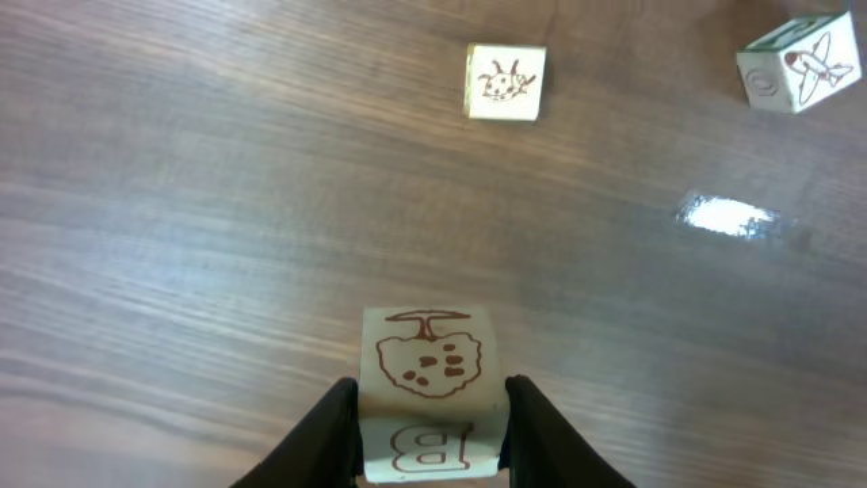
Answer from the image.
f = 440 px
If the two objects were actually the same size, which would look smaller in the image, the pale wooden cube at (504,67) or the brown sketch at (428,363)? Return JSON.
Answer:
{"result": "the pale wooden cube"}
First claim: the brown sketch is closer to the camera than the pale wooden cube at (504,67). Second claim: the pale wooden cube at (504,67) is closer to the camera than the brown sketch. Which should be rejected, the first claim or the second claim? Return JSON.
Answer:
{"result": "the second claim"}
